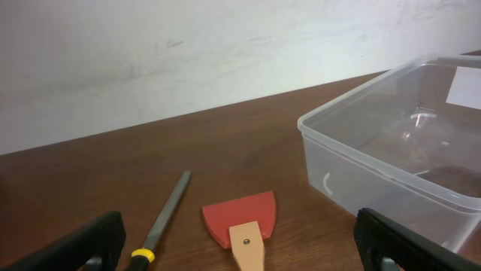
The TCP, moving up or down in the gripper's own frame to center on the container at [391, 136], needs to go 0.104 metres down.
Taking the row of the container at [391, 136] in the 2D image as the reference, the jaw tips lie below it.
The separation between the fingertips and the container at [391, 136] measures 0.392 metres.
